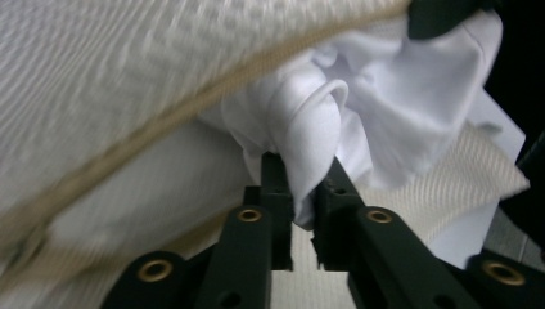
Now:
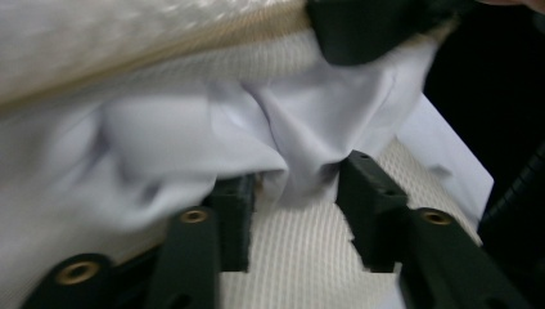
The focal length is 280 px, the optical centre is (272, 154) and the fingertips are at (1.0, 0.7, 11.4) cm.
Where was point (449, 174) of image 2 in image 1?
[498, 130]
